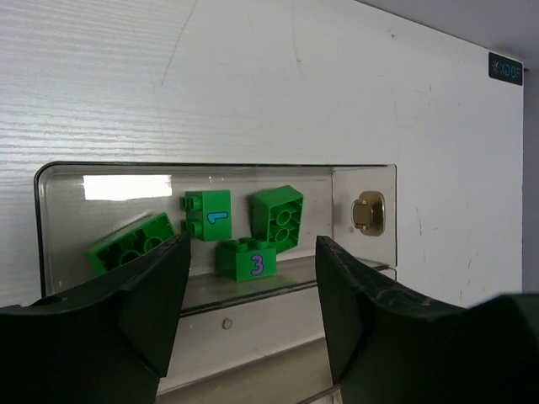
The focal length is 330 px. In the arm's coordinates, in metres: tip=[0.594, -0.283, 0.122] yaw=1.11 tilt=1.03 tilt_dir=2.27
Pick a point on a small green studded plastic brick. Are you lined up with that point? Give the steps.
Small green studded plastic brick: pixel (246, 258)
Spot straight below the gripper: (195, 233)
Offset right in the image: about 0.035 m
Offset up in the image: about -0.017 m
Image right, in the arm's axes = (cos(yaw), sin(yaw)) = (cos(1.11), sin(1.11)) = (0.445, 0.896)
Image up, in the arm's axes = (-sin(yaw), cos(yaw)) = (-0.896, 0.445)
Move = offset right * image right + offset up * image up = 0.035 * (0.445, 0.896) + (-0.017) * (-0.896, 0.445) = (0.031, 0.024) m
New position = tip + move = (0.594, -0.283) + (0.031, 0.024) = (0.625, -0.259) m
Distance to move = sqrt(0.031^2 + 0.024^2) = 0.039 m
Lined up (within 0.02 m)? 0.039 >= 0.02, so no
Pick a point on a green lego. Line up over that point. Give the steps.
Green lego: pixel (133, 240)
Spot straight below the gripper: (195, 233)
Offset right in the image: about -0.034 m
Offset up in the image: about -0.003 m
Image right, in the arm's axes = (cos(yaw), sin(yaw)) = (cos(1.11), sin(1.11)) = (0.445, 0.896)
Image up, in the arm's axes = (-sin(yaw), cos(yaw)) = (-0.896, 0.445)
Move = offset right * image right + offset up * image up = -0.034 * (0.445, 0.896) + (-0.003) * (-0.896, 0.445) = (-0.012, -0.032) m
New position = tip + move = (0.594, -0.283) + (-0.012, -0.032) = (0.582, -0.315) m
Distance to move = sqrt((-0.012)^2 + (-0.032)^2) = 0.034 m
Lined up already (within 0.02 m)? 0.034 >= 0.02, so no
